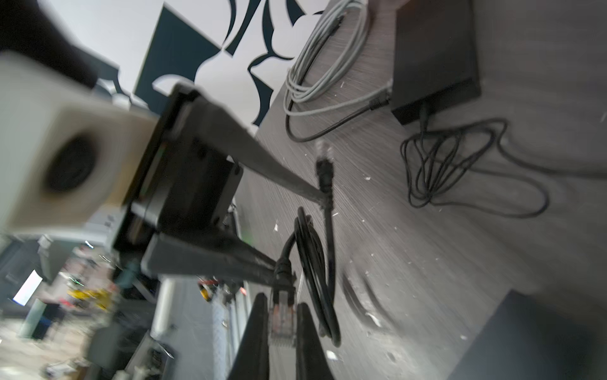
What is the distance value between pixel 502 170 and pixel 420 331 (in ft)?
0.42

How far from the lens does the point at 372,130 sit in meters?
0.27

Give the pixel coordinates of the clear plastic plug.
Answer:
(281, 324)

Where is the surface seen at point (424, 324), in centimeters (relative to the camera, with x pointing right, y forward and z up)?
(10.3, 16.2, -9.4)

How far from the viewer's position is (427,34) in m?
0.21

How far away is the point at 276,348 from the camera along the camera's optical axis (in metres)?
0.07

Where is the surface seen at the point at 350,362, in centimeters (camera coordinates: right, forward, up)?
(5.5, 19.6, -14.7)

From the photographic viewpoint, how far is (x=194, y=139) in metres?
0.11

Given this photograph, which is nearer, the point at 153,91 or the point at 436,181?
the point at 436,181

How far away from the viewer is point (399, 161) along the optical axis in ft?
0.73

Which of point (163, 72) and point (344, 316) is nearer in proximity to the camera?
point (344, 316)

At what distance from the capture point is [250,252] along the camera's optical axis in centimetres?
14.3

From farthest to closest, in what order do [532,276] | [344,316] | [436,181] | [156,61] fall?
[156,61] → [344,316] → [436,181] → [532,276]

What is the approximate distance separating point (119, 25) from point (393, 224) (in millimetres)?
643

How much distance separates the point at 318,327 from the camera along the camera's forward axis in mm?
205

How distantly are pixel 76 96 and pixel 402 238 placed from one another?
0.22 metres

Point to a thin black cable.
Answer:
[329, 237]

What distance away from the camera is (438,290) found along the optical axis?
0.16 metres

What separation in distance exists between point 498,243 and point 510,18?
183mm
